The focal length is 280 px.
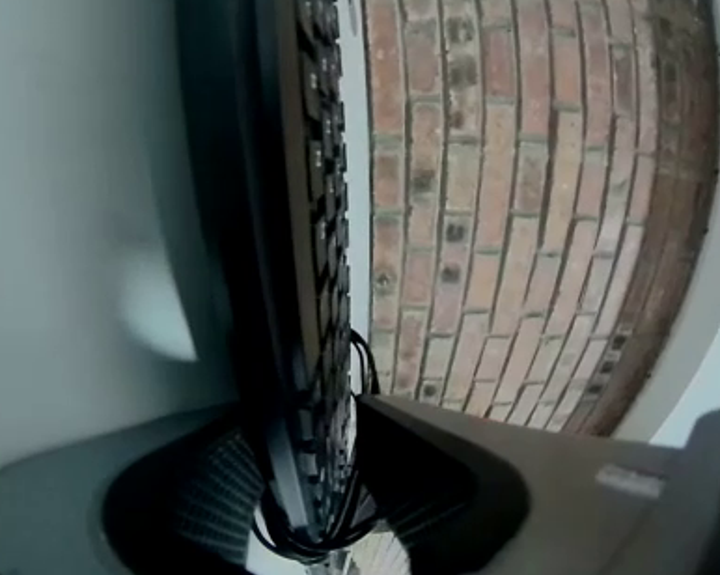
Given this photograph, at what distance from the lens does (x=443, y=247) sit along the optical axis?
0.518 meters

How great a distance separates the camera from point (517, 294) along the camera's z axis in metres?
0.541

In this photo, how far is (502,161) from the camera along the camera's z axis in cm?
43.8

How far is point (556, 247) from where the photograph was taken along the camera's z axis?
490mm

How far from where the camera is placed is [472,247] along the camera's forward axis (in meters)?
0.512

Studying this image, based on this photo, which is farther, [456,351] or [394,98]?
[456,351]

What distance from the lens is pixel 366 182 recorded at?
0.460m

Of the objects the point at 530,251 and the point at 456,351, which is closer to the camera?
the point at 530,251

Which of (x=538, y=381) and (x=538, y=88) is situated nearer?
(x=538, y=88)

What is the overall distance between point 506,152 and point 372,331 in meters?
0.434

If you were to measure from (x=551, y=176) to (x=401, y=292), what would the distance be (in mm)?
346

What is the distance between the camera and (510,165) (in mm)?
439

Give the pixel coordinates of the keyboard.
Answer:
(284, 146)

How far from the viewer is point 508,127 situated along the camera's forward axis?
0.412m

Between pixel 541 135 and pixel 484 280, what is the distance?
0.278 m

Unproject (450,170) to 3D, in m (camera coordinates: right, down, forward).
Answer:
(0.158, -0.195, 0.456)

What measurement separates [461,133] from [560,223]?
0.797 ft

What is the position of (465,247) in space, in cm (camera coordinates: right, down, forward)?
(19.5, -7.2, 51.4)
